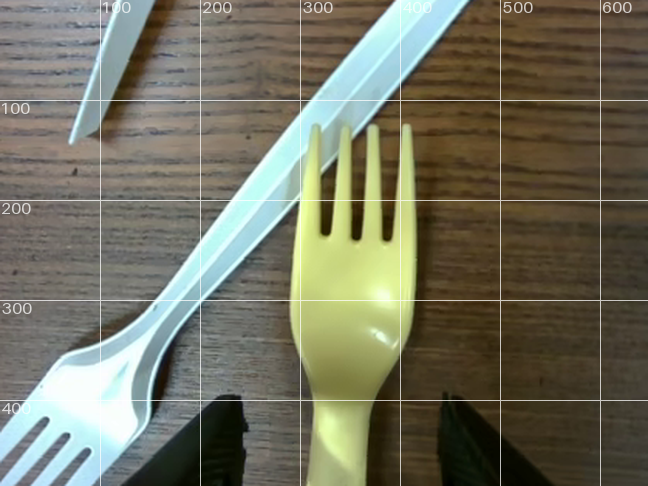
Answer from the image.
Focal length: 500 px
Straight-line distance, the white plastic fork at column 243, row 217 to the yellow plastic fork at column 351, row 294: 2.9 cm.
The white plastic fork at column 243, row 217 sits 10.7 cm from the camera.
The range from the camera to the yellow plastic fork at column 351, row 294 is 9.8 cm.
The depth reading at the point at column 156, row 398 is 12.4 cm.
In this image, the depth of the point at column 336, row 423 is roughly 10.2 cm.
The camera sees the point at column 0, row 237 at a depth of 11.7 cm.
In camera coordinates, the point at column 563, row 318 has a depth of 10.6 cm.
